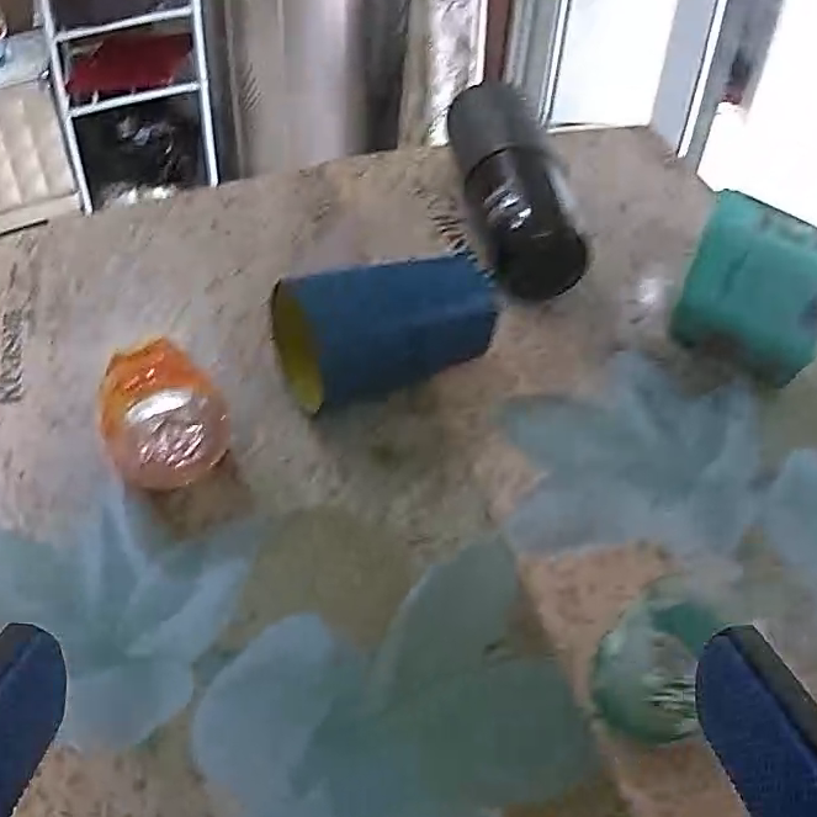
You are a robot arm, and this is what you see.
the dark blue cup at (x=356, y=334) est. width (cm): 7
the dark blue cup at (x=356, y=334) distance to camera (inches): 15
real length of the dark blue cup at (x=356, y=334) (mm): 128
